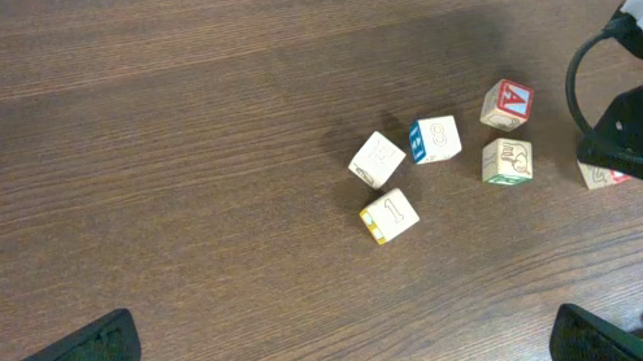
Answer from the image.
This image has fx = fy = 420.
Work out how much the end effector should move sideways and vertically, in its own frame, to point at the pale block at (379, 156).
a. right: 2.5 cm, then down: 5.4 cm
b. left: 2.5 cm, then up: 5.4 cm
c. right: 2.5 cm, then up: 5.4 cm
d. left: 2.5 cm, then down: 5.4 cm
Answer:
a. right: 2.5 cm, then down: 5.4 cm
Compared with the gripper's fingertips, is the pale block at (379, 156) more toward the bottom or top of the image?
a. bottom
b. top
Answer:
b. top
